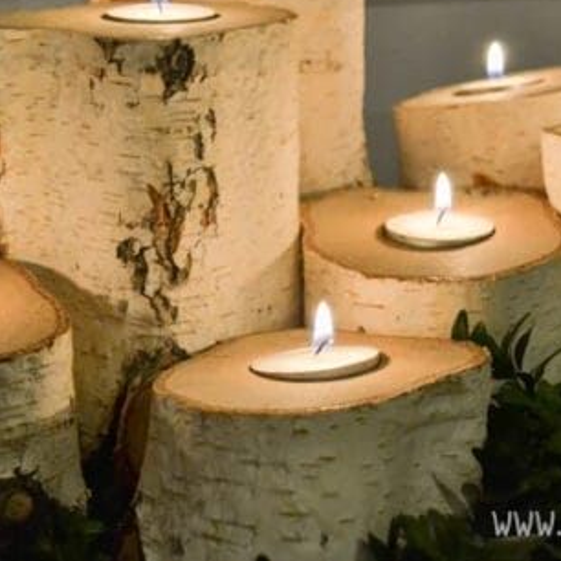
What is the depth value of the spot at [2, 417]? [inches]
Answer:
21.1 in
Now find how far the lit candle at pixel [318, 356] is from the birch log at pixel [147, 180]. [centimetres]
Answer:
8.0 cm
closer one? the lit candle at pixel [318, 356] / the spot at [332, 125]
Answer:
the lit candle at pixel [318, 356]
